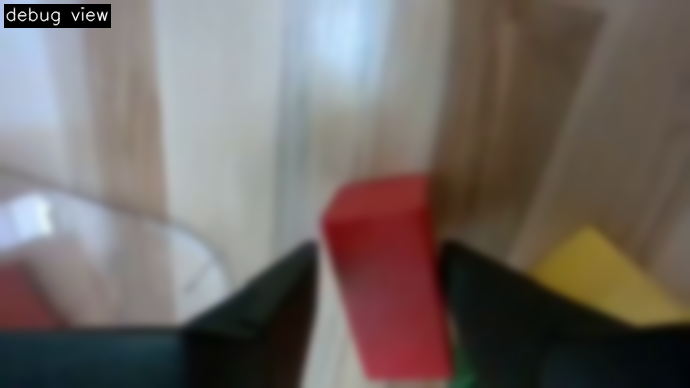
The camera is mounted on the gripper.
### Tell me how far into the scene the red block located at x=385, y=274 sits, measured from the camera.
3.7 inches

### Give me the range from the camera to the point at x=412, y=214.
3.4 inches

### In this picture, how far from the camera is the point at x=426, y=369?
4.1 inches

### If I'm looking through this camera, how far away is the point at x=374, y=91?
4.1 inches

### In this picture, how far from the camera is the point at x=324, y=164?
4.6 inches

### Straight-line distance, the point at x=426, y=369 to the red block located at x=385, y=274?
1.4 inches

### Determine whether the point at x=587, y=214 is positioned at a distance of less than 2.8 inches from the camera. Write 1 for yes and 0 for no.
0

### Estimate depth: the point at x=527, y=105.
3.9 inches

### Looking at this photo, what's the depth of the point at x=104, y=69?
4.5 inches

